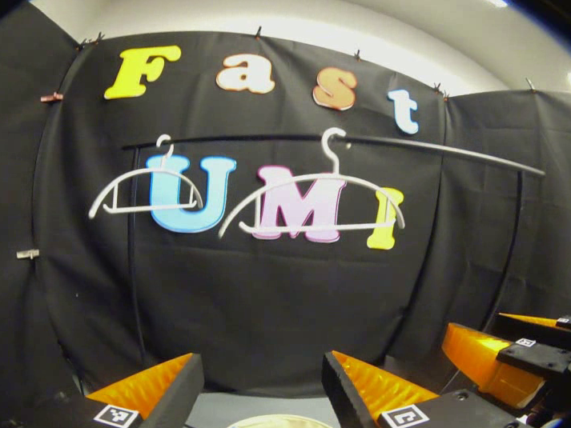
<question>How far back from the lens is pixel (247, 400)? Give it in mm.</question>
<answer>906</answer>
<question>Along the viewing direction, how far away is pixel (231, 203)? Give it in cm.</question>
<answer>90.3</answer>
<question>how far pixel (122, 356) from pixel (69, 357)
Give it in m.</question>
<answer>0.345</answer>
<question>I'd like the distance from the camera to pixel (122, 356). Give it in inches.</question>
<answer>32.4</answer>
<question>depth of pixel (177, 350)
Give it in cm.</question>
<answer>86.7</answer>
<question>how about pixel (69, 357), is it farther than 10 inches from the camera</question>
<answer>Yes</answer>
